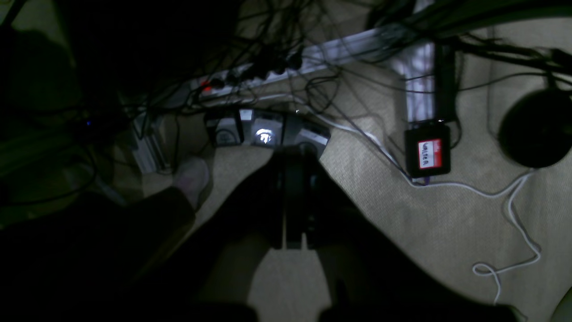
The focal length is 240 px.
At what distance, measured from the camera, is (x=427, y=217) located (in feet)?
2.513

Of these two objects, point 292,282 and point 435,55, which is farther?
point 292,282

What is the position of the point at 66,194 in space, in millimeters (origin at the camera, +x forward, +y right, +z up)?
(747, -698, -96)

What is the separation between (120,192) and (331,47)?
2.748 feet

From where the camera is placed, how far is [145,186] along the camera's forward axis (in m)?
0.819

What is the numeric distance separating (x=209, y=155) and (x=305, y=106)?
337 mm

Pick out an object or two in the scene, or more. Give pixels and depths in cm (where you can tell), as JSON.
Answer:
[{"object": "red-and-white label", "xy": [427, 154], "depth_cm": 60.8}, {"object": "power strip", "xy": [250, 75], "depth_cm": 57.9}, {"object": "white cable", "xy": [511, 206]}]

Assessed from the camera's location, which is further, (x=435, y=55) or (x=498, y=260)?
(x=498, y=260)

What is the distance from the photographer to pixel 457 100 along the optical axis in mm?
640

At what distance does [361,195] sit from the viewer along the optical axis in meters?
0.778

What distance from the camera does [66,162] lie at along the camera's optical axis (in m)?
0.730

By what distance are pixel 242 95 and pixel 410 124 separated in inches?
18.01

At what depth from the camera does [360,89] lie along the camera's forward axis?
0.654 m

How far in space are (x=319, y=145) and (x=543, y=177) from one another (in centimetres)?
62.8

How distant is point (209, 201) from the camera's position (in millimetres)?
844

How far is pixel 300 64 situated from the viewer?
567 millimetres

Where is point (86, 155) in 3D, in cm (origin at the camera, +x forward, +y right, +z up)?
(77.4, -65.5, 2.6)
